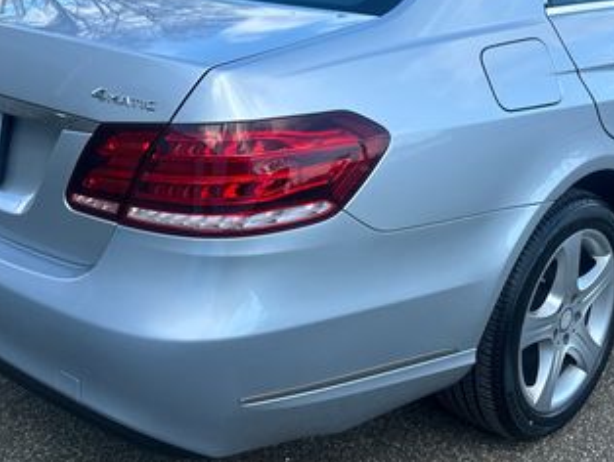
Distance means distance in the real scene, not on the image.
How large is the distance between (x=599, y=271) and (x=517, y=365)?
475 mm

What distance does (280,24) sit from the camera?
2.27 meters

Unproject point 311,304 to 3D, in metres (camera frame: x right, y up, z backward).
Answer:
(0.01, -0.15, -2.07)

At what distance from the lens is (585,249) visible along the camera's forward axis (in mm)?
2835

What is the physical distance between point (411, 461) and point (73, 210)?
120 centimetres

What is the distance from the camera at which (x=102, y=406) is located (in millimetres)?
2181

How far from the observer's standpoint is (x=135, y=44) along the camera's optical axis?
214cm

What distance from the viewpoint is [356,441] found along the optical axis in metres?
2.83

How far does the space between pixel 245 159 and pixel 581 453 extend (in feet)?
4.69

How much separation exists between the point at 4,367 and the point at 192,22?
929mm

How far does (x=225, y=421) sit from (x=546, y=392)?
3.54ft

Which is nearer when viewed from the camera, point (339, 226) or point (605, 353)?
point (339, 226)

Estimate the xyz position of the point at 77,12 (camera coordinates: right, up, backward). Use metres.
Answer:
(-0.56, 0.53, -2.41)

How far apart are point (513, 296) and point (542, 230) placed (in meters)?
0.20

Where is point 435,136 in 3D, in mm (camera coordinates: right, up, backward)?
(288, 213, -2190)

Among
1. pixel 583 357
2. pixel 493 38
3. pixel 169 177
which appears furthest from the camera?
pixel 583 357

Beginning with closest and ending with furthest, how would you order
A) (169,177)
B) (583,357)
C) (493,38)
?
1. (169,177)
2. (493,38)
3. (583,357)

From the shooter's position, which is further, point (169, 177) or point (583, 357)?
point (583, 357)

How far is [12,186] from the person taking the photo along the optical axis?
231 cm

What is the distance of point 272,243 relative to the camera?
2013 millimetres

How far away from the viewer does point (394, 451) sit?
2776 millimetres

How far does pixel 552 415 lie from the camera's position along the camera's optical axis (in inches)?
110
